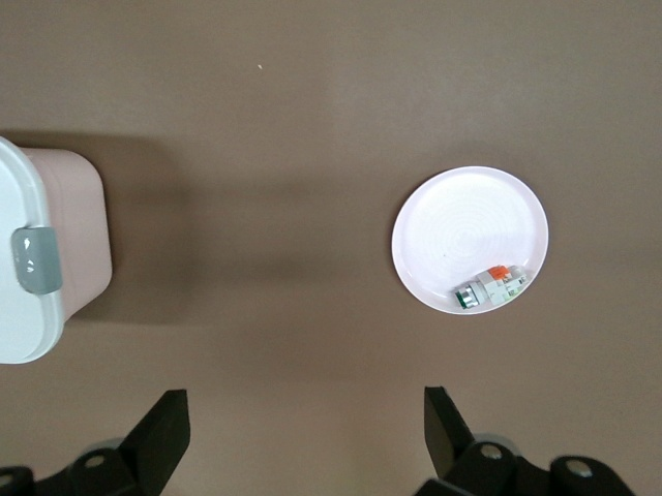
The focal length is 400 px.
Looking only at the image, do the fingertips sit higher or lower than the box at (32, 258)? The fingertips are lower in the image.
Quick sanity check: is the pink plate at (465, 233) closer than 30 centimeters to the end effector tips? Nope
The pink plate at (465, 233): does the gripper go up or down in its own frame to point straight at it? In the end effector's frame, pointing straight at the pink plate at (465, 233) requires the gripper to move up.
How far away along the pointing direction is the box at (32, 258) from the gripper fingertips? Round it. The box is 22 centimeters ahead.
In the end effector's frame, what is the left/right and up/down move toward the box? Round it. It needs 27 centimeters to the left and 3 centimeters up.
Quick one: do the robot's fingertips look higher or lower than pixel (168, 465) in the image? The robot's fingertips are higher in the image.
